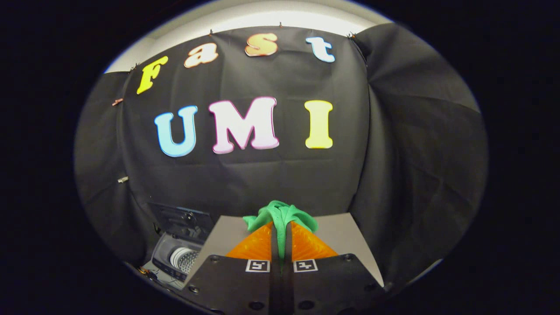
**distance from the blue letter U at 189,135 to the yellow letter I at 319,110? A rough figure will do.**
744 mm

